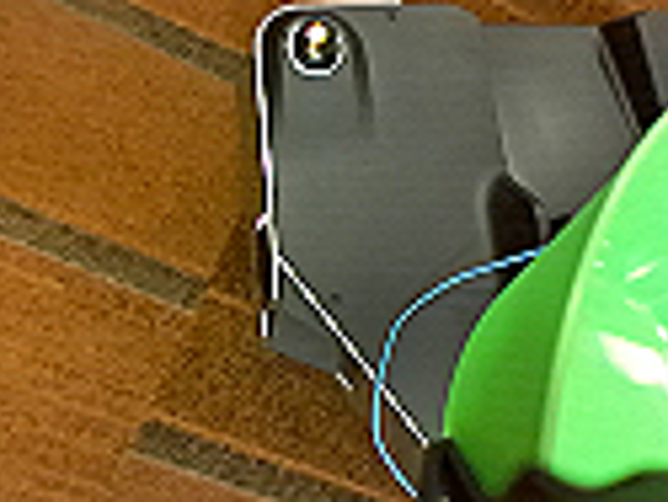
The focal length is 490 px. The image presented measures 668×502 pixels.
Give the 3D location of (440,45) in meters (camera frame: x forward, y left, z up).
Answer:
(0.482, -0.108, 0.208)

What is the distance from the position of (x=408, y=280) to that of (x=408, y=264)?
0.015 meters

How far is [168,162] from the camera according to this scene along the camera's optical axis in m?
0.740

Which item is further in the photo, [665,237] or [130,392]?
[130,392]

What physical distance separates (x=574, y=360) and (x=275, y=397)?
0.600 meters

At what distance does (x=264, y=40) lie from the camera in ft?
1.496

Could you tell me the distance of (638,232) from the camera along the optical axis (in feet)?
0.528

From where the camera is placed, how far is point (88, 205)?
28.49 inches

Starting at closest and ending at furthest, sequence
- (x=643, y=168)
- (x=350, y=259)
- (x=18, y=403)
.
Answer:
(x=643, y=168) < (x=350, y=259) < (x=18, y=403)

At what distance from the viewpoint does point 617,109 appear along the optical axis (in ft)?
1.734

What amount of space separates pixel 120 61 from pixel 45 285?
344 mm

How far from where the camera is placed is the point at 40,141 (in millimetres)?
729

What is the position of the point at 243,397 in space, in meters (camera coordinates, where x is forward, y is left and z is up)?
(0.714, 0.130, -0.213)

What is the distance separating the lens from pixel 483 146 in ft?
1.503

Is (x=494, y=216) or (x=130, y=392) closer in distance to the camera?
(x=494, y=216)

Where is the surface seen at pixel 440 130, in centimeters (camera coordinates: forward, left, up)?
(45.6, -10.2, 11.5)

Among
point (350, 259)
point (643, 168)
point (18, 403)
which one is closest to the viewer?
point (643, 168)

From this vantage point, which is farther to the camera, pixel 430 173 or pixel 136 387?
pixel 136 387

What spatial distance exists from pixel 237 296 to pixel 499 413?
62.9 centimetres

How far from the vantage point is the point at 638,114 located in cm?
51.9

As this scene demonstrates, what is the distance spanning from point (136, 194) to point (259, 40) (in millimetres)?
368

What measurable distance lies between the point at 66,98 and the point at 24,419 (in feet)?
1.486

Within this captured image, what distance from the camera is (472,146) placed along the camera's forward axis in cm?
45.6
